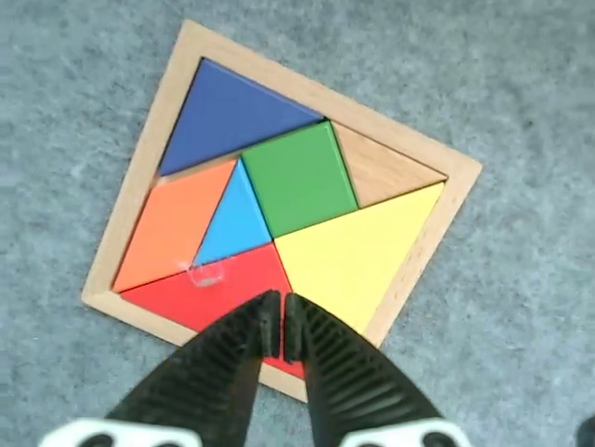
As seen in the photo, which lies farther from the camera: the point at x=125, y=294 or the point at x=384, y=424?
=> The point at x=125, y=294 is the more distant one.
Along the viewing direction, how far away is the point at x=482, y=187?
=> I'd estimate 16.3 centimeters.
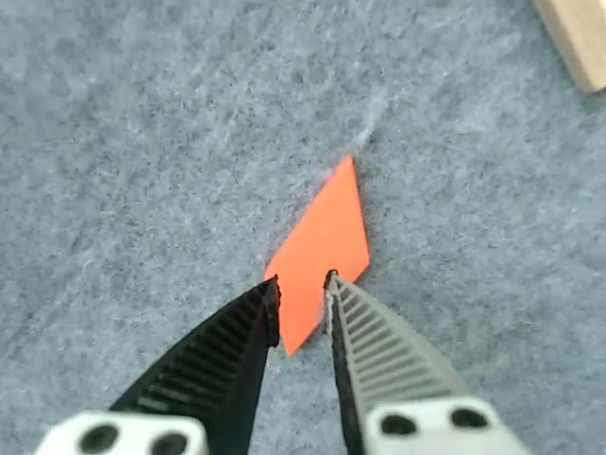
As seen in the photo, which lies farther from the camera: the point at x=196, y=25 or the point at x=282, y=406?
=> The point at x=282, y=406 is the more distant one.
Along the viewing direction, how far away is the point at x=346, y=45?
=> I'd estimate 11.7 centimeters.
